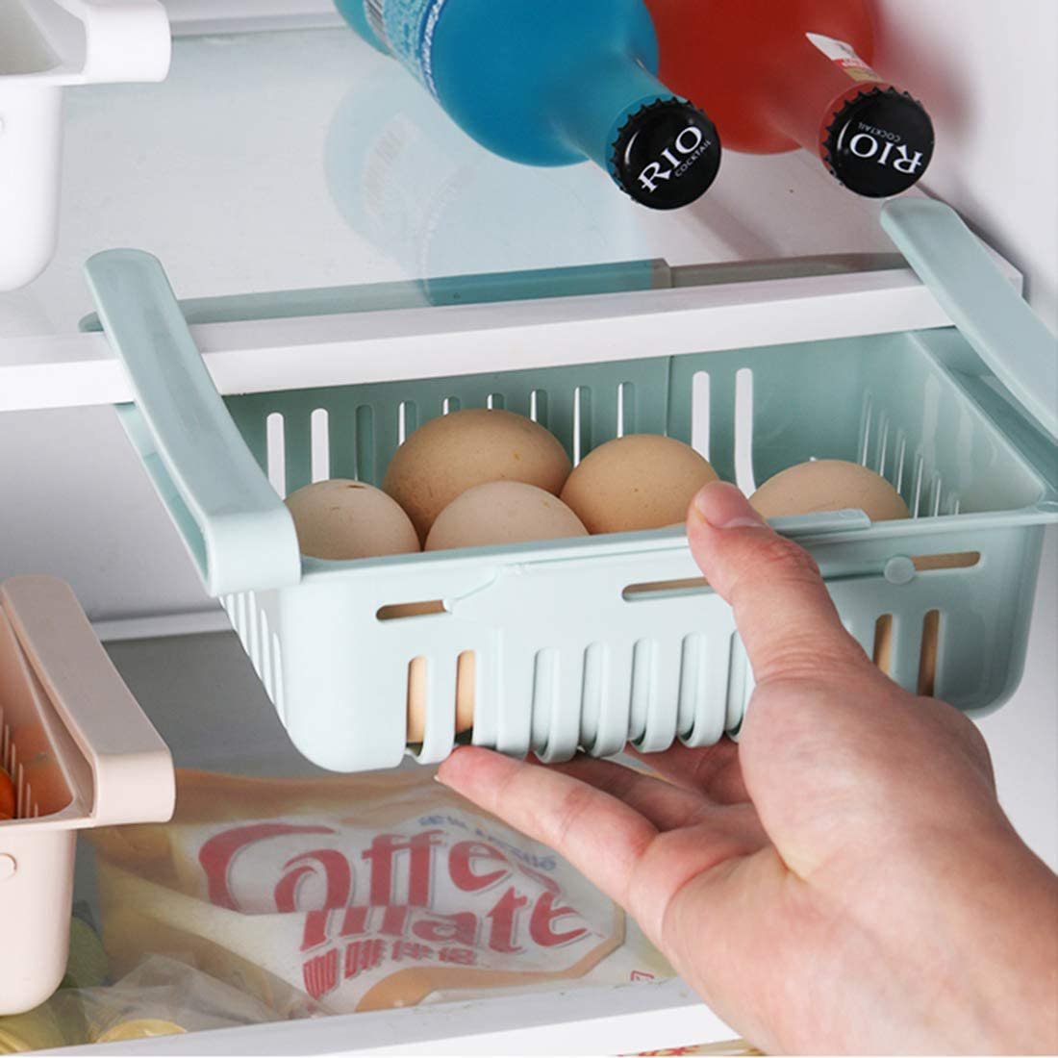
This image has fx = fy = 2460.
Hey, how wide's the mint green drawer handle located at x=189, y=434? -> 2.5 cm
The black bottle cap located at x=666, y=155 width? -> 3.1 cm
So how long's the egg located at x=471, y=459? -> 5.5 cm
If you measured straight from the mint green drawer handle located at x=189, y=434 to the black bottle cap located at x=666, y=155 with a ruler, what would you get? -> 16.1 cm
